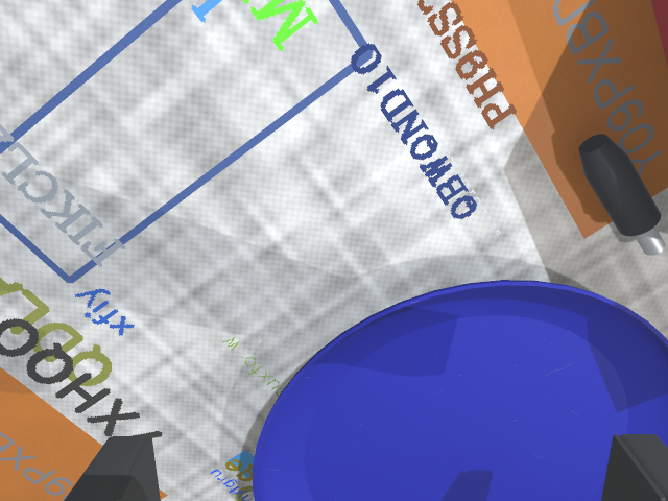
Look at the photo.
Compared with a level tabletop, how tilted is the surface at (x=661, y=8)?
90°.
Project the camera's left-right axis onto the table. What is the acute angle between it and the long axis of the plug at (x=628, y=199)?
51°.
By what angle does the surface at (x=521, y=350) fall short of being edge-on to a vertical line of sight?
90°.
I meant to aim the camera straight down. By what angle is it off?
26°.
